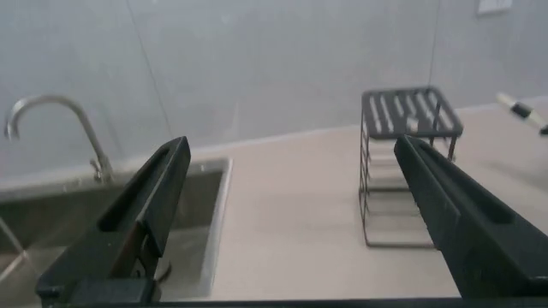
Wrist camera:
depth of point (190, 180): 30 in.
